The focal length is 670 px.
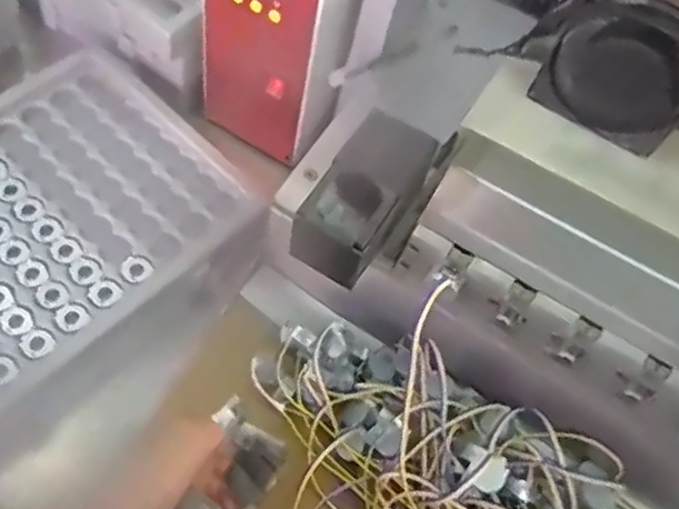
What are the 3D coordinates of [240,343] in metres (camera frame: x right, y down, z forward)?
(-0.087, 0.077, 0.582)

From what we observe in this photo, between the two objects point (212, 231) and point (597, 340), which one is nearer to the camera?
point (597, 340)

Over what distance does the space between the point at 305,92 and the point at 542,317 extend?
30.3 centimetres

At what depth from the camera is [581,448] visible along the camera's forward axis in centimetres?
59.2

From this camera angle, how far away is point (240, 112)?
0.697m

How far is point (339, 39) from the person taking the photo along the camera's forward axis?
59.2 centimetres

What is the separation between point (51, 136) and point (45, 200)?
0.082 meters

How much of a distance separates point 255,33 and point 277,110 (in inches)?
3.35

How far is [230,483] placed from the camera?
51.8cm

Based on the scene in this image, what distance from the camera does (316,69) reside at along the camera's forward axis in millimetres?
605

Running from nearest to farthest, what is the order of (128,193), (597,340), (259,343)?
(597,340) → (259,343) → (128,193)

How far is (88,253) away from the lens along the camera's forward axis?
60.3cm

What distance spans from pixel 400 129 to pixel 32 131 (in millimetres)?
401

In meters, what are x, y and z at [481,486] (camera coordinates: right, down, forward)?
(0.096, 0.161, 0.491)

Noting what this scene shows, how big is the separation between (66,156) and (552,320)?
1.575 feet

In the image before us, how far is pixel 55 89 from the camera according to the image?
0.692 meters

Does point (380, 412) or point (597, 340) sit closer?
point (597, 340)

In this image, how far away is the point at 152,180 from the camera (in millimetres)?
656

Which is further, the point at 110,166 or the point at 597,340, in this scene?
the point at 110,166

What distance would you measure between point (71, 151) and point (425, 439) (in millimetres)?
435

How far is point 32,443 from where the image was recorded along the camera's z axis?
0.564 m

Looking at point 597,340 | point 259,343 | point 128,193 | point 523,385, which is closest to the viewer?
point 597,340

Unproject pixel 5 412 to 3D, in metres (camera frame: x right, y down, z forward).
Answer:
(-0.272, 0.129, 0.523)
